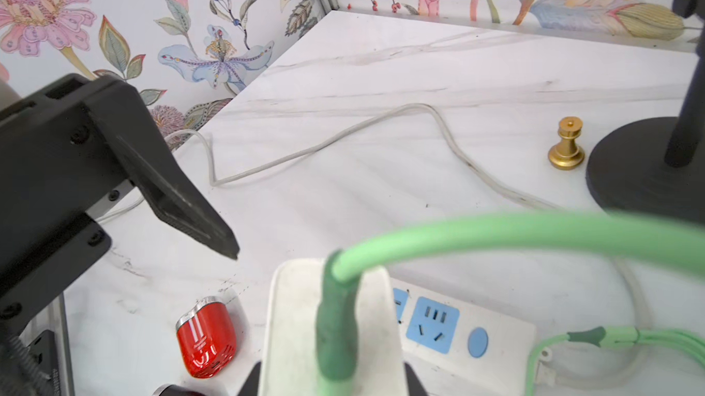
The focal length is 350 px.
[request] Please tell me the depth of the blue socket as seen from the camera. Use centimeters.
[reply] 27 centimetres
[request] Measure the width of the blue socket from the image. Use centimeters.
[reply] 3 centimetres
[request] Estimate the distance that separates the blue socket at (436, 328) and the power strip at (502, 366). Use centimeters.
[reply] 5 centimetres
